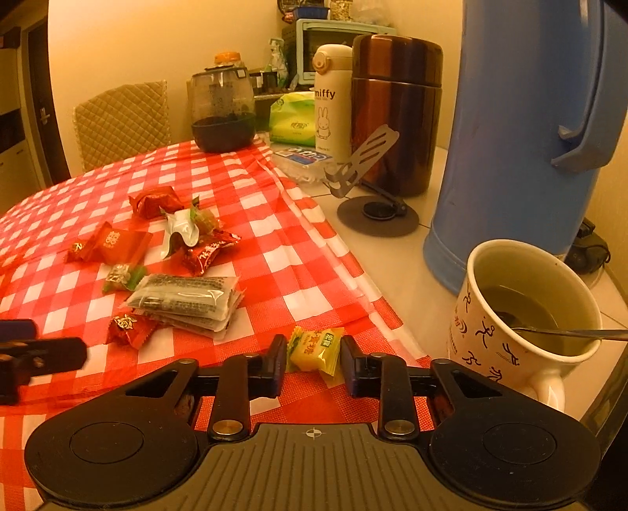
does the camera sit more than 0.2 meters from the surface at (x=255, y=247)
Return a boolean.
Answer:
true
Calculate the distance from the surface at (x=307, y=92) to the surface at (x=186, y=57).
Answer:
approx. 0.97 meters
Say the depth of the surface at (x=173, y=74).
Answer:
approx. 1.00 meters
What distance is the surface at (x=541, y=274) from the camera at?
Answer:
approx. 0.14 meters
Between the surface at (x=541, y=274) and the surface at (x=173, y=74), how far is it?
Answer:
approx. 1.47 meters
